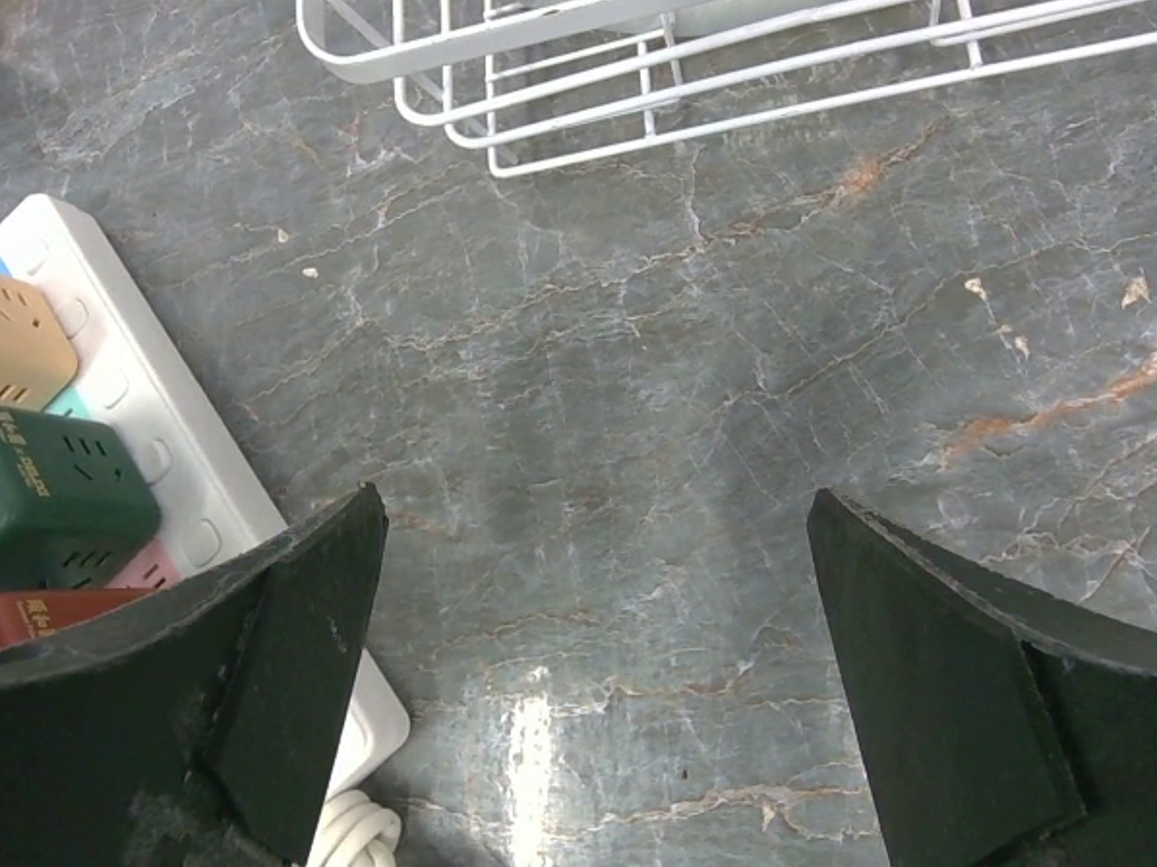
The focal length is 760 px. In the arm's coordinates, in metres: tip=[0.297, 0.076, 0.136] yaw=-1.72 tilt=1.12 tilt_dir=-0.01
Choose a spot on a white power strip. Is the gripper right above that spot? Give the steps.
White power strip: at (134, 384)
Where the gripper would land: (696, 543)
Offset right in the image ≈ -0.222 m
Offset up in the image ≈ 0.066 m
Image right, in the arm's axes = (cos(yaw), sin(yaw)) = (cos(-1.72), sin(-1.72)) = (-0.149, -0.989)
Image up, in the arm's axes = (-sin(yaw), cos(yaw)) = (0.989, -0.149)
Move = offset right · image right + offset up · image up = -0.222 · (-0.149, -0.989) + 0.066 · (0.989, -0.149) = (0.098, 0.210) m
Goal = tip + move = (0.297, 0.076) + (0.098, 0.210) = (0.395, 0.286) m
Distance to move = √(0.098² + 0.210²) = 0.232 m
Lined up (within 0.02 m)? 0.232 ≥ 0.02, so no
